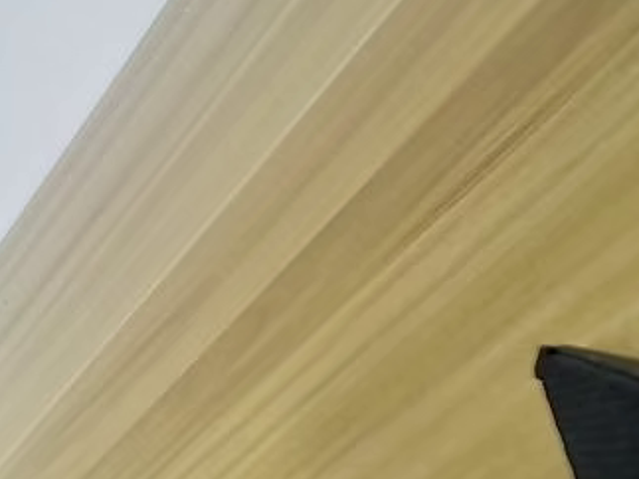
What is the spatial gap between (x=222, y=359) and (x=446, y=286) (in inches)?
3.56

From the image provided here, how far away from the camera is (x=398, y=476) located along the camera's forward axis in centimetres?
13.9

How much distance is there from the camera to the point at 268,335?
7.83 inches

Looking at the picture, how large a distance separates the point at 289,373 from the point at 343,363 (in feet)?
0.07

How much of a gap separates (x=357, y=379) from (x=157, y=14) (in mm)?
470

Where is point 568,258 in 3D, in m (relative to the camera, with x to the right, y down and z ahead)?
(0.055, 0.005, 0.143)

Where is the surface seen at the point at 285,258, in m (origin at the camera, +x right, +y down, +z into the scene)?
(-0.012, 0.007, 0.213)

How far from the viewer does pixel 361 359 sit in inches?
6.44

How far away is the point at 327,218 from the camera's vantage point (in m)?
0.21

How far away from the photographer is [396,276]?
170 millimetres

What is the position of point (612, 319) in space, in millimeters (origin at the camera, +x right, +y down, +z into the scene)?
(59, 17, 130)

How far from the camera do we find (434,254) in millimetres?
165

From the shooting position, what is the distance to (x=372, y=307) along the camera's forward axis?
0.17 metres

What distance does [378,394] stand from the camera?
0.15 meters

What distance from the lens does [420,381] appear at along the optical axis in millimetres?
149
